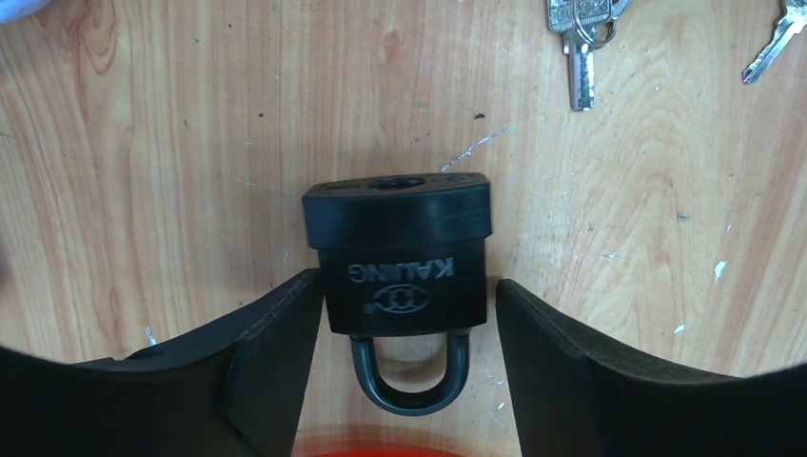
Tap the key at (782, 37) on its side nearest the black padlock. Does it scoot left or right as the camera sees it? Right.
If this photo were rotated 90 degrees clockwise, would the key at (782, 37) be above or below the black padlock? Below.
